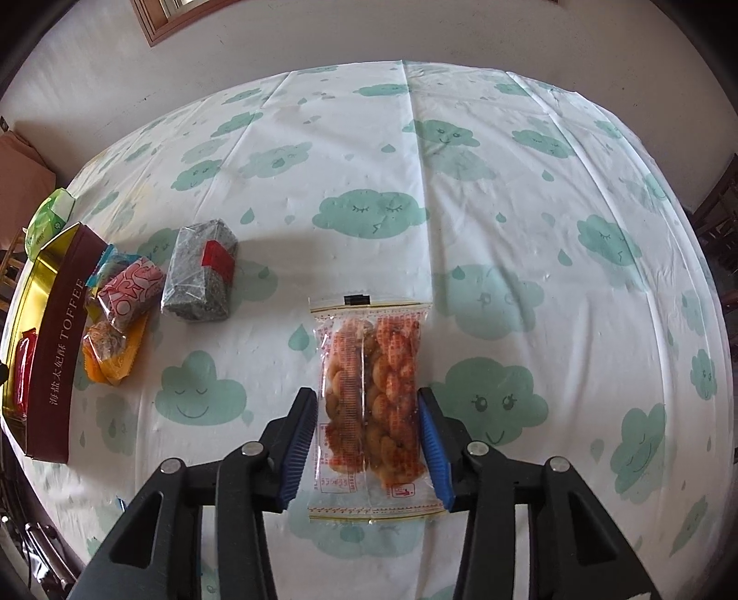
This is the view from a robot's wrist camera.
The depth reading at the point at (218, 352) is 148 mm.
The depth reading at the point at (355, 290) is 153 mm.
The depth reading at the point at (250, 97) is 294 mm.
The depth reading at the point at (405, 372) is 115 mm.
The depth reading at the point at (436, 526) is 103 mm.
